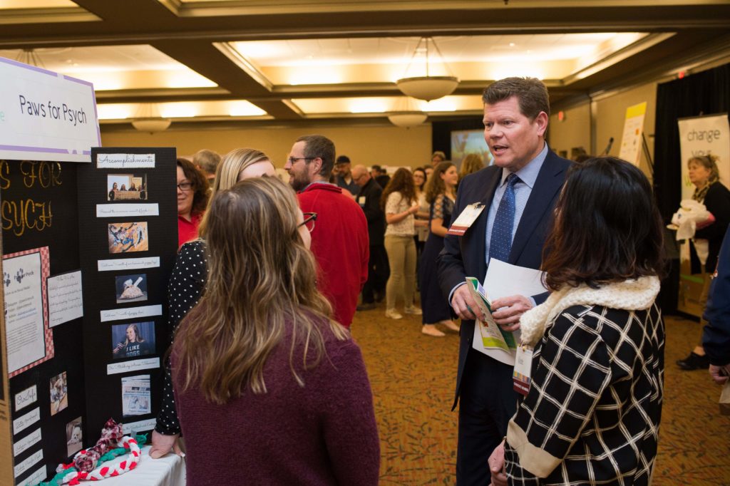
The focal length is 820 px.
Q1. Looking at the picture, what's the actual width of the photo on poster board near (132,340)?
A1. 0.13 meters

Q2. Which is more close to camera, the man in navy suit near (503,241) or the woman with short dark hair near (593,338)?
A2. the woman with short dark hair

